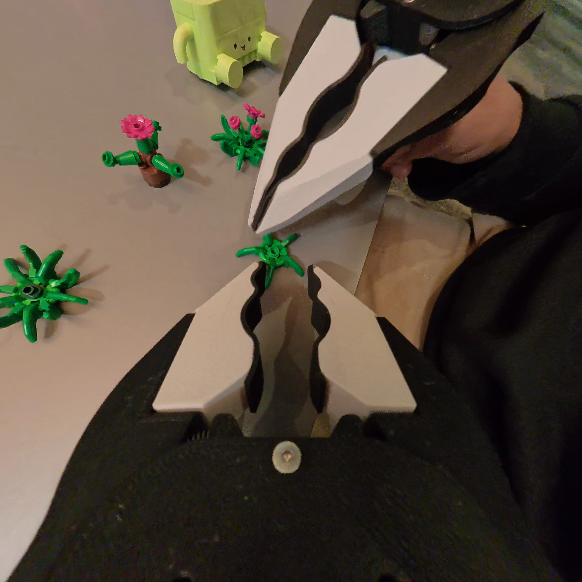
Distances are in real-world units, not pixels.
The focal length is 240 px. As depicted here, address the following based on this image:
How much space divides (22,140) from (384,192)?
0.800 ft

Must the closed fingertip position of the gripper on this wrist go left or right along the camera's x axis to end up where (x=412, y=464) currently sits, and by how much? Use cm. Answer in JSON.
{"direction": "right", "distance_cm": 2.4}

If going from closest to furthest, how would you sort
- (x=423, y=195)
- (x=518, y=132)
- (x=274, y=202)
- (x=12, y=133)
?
(x=274, y=202)
(x=12, y=133)
(x=518, y=132)
(x=423, y=195)

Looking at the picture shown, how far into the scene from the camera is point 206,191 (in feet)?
0.539

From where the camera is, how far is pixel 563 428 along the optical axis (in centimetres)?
11.6

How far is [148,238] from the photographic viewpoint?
0.146 m

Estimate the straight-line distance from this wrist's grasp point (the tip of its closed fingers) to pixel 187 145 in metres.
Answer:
0.115

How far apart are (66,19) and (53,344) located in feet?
0.767

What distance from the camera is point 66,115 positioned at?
0.511 feet

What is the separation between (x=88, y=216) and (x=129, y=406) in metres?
0.131

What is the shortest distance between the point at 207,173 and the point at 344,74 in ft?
0.334

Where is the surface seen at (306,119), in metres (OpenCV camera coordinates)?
(0.007, -0.080, 0.114)

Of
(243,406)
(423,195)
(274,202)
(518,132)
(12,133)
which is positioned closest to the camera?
(243,406)

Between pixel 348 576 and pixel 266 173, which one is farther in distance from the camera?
pixel 266 173

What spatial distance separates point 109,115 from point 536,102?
291mm

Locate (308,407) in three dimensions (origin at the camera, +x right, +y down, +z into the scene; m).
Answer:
(0.010, 0.067, 0.140)

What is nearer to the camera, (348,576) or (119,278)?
(348,576)

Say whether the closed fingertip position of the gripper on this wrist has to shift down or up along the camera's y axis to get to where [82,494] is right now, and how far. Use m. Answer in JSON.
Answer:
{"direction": "down", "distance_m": 0.054}

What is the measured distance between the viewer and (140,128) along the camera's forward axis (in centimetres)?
12.4

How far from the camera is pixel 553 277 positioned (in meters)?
0.142

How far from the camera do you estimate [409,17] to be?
101mm

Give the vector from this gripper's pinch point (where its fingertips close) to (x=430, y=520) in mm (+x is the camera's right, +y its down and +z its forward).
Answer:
(24, 54, -110)

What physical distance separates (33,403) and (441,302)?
0.837 ft

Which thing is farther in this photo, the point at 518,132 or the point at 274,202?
the point at 518,132

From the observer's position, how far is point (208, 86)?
190 mm

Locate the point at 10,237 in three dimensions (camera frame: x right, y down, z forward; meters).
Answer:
(-0.148, -0.028, 0.129)

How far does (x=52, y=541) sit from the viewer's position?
42mm
